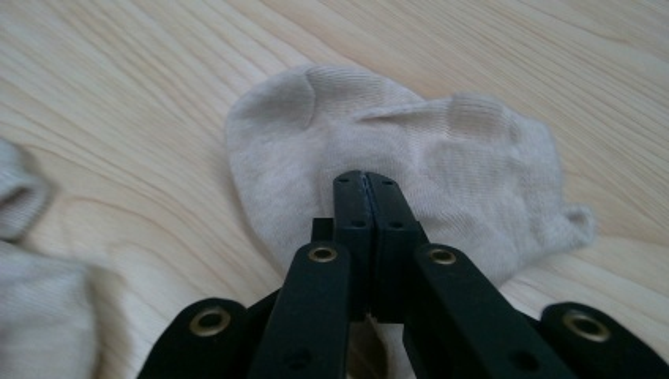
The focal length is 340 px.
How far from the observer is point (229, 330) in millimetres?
55

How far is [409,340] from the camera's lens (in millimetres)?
73

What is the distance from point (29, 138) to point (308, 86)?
0.09 m

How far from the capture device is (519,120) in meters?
0.11

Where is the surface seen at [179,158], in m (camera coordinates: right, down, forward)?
(-0.053, -0.010, 0.117)

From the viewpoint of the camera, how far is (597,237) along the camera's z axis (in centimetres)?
12.6

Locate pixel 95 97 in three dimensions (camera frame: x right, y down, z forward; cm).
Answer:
(-8.6, -3.3, 12.2)

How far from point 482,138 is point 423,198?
0.03m

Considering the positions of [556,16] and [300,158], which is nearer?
[300,158]

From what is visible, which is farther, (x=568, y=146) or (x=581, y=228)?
(x=568, y=146)

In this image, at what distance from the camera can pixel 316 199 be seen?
9.8cm

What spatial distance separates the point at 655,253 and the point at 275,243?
13.9 centimetres

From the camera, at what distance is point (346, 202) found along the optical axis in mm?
83

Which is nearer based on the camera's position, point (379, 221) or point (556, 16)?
point (379, 221)

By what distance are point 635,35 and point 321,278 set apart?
219 millimetres

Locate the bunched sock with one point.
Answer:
(395, 149)

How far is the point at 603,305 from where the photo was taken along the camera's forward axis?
115 millimetres

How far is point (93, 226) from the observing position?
0.340 ft
